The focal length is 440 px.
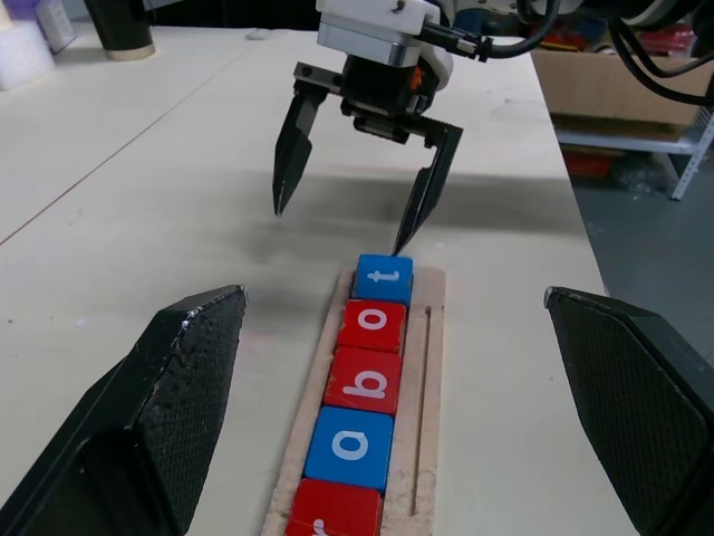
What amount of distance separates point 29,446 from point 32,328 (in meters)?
0.075

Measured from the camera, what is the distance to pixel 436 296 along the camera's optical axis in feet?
0.819

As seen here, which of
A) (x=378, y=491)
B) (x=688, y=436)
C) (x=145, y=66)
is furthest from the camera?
(x=145, y=66)

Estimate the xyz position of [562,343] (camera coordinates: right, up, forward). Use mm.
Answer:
(47, -17, 100)

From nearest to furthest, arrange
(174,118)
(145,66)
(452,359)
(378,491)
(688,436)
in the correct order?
(688,436) → (378,491) → (452,359) → (174,118) → (145,66)

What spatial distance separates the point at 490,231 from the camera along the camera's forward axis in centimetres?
30.3

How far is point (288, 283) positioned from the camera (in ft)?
0.856

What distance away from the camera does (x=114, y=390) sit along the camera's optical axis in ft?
0.199

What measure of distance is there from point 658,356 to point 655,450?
0.050ft

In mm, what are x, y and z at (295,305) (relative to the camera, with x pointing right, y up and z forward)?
(-36, -20, 248)

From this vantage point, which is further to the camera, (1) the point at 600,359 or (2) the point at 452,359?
(2) the point at 452,359

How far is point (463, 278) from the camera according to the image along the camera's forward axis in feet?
0.875

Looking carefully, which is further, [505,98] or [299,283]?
[505,98]

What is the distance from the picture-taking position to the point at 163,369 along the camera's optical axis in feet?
0.208

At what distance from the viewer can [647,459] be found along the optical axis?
0.069 meters

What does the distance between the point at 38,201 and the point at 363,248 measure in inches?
10.04

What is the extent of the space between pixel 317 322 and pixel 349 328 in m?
0.026

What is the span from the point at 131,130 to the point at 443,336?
0.373 metres

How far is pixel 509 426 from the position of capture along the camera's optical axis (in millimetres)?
196

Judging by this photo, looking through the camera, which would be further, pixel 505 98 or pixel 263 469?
pixel 505 98

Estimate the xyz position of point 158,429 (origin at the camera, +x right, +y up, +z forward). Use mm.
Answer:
(-28, -22, 61)

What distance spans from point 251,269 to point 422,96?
0.141 metres

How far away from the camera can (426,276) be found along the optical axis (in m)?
0.263
